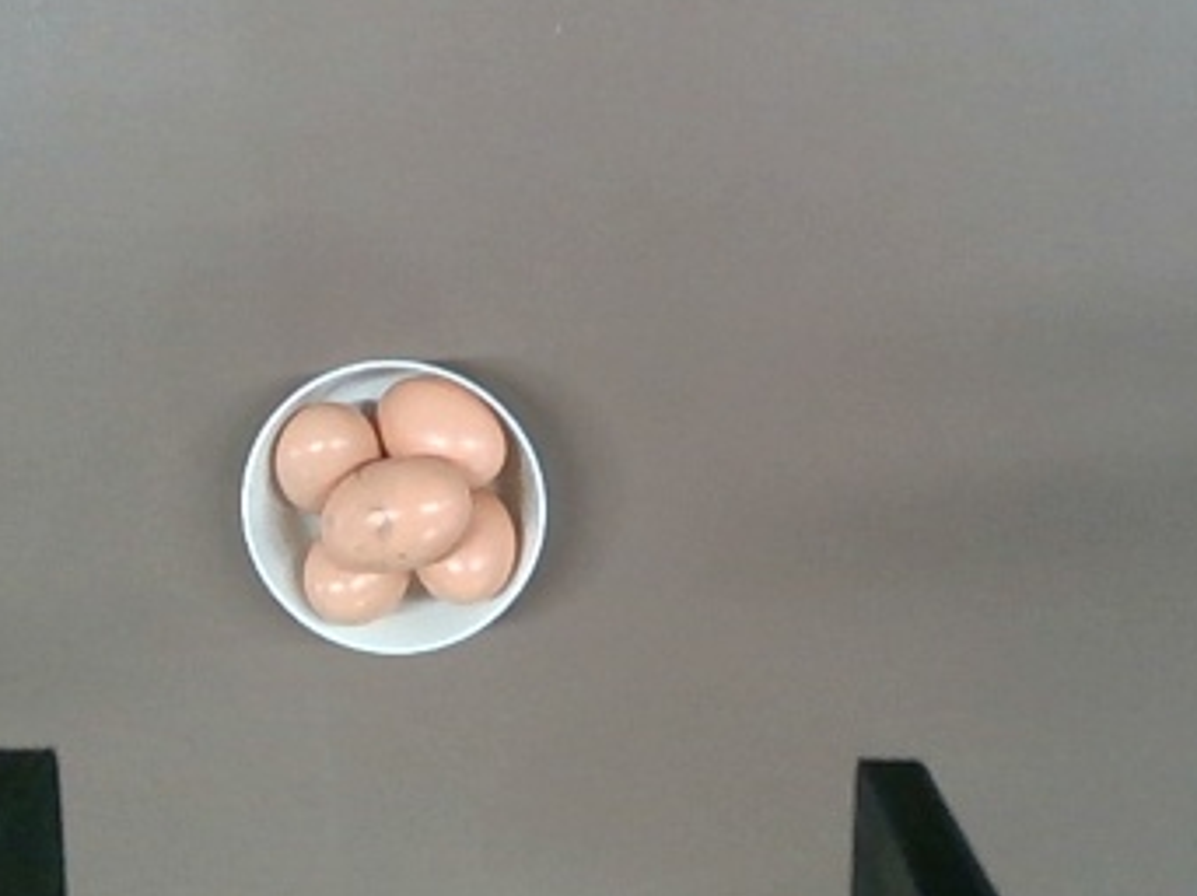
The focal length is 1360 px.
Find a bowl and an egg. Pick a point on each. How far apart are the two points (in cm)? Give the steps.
Bowl: at (281, 533), depth ≈ 53.7 cm
Egg: at (428, 414), depth ≈ 51.8 cm
Gap across the image ≈ 7.8 cm
Depth gap = 53.7 − 51.8 = 1.9 cm
Total distance = √(gap across the image² + depth gap²) = √(7.8² + 1.9²) = 8.0 cm
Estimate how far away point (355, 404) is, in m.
0.547
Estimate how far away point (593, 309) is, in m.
0.557
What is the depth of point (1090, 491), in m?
0.567
